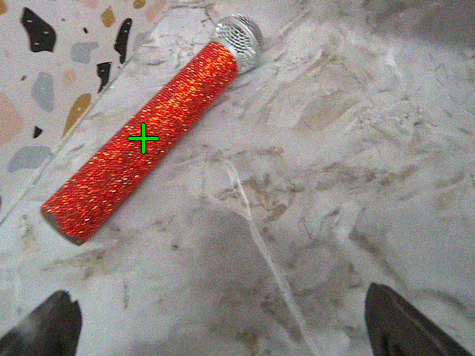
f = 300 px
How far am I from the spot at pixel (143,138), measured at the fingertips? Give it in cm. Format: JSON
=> {"value_cm": 14.9}
